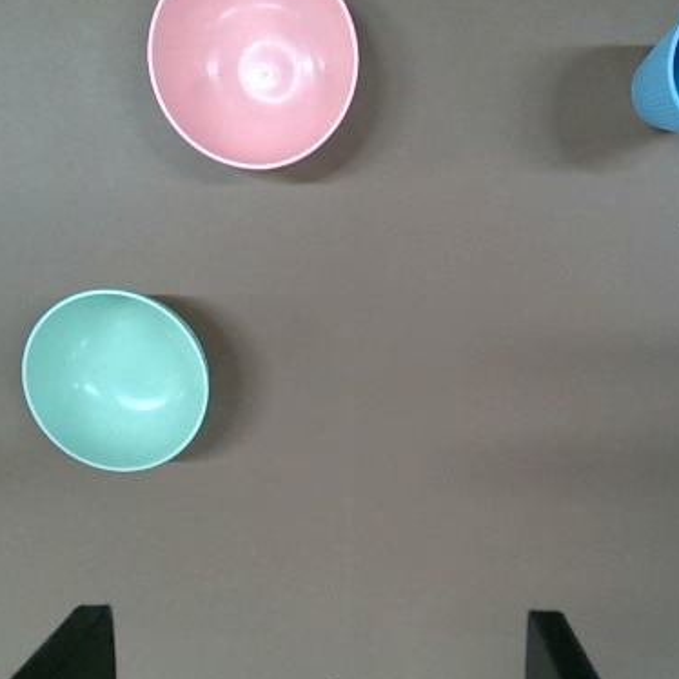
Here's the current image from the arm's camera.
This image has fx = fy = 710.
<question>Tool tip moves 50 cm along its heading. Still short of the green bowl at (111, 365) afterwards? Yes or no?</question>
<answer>no</answer>
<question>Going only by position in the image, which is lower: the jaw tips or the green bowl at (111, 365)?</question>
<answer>the jaw tips</answer>
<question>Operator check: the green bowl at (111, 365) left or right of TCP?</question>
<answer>left</answer>
